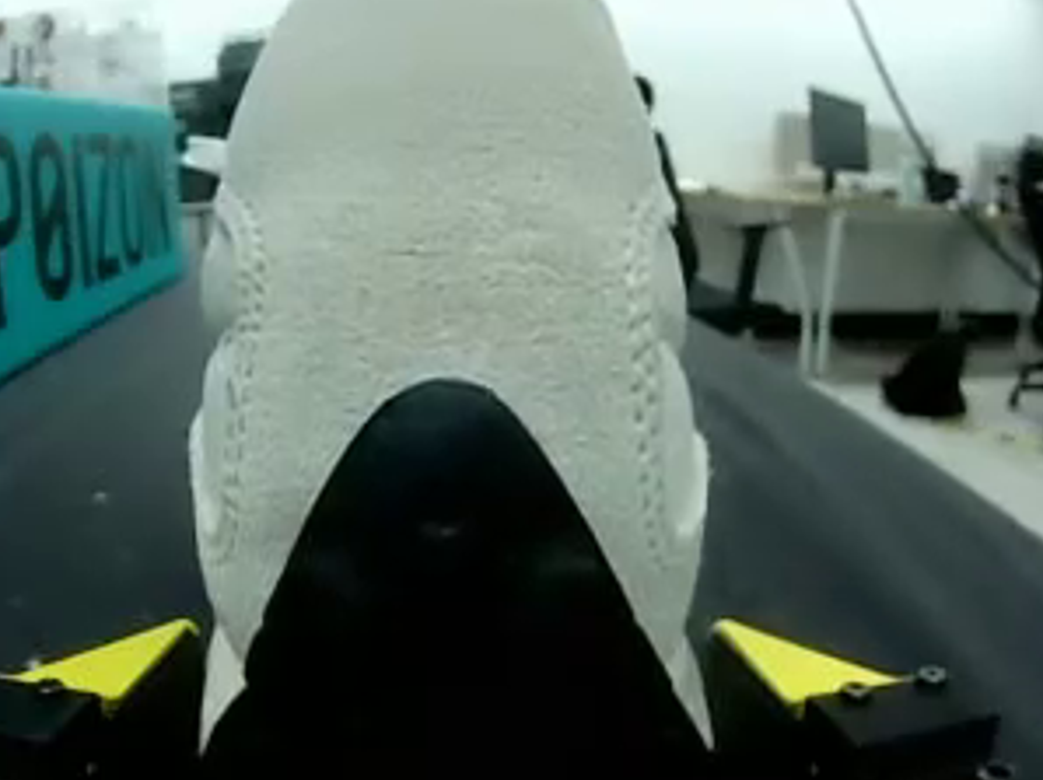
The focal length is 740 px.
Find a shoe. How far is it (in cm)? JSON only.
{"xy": [442, 208], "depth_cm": 7.3}
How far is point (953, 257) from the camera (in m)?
3.33
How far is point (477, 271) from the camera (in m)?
0.07
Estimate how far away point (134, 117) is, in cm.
52.4
